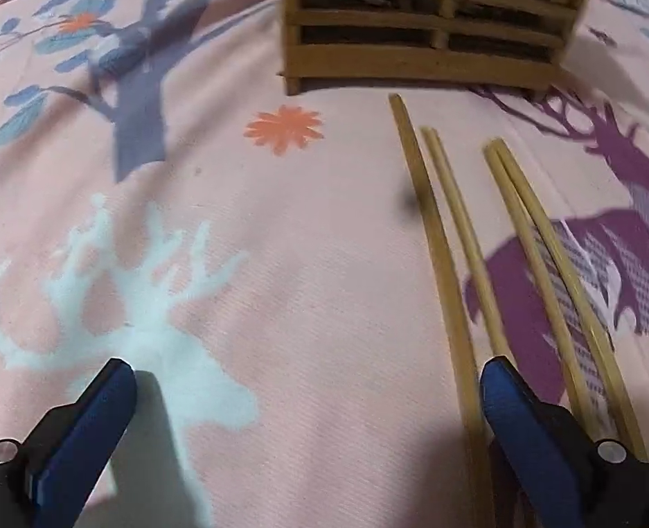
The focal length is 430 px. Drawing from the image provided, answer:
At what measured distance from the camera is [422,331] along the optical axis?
12.6 cm

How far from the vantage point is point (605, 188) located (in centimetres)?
16.5

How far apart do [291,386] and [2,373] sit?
9.3cm

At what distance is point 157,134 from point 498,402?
6.06 inches

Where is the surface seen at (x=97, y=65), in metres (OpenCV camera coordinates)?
(-0.111, -0.097, 0.171)

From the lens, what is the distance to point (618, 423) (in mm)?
112

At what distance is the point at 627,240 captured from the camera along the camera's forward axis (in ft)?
0.494

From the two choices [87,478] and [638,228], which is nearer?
[87,478]

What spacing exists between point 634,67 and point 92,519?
0.397 m

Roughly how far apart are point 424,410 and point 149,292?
89mm

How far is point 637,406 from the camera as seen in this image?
11.6 centimetres

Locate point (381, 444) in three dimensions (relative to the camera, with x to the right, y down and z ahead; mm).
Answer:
(16, 49, 108)

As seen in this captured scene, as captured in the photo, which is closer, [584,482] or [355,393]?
[584,482]

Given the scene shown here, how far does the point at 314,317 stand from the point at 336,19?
11.8 cm

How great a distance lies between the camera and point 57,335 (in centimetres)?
11.3

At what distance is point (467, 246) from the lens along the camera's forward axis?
5.56 inches

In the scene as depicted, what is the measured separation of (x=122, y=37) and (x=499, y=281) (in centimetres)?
21.0

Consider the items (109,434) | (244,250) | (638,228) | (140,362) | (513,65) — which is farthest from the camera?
(513,65)

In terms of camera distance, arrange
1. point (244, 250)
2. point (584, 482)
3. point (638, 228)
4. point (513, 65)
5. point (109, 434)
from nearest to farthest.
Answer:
1. point (584, 482)
2. point (109, 434)
3. point (244, 250)
4. point (638, 228)
5. point (513, 65)

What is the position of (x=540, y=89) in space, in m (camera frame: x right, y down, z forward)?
(0.116, -0.091, 0.192)

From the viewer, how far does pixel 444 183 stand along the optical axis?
15.5 cm

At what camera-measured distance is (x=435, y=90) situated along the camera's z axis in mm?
187

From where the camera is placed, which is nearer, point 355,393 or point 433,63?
point 355,393
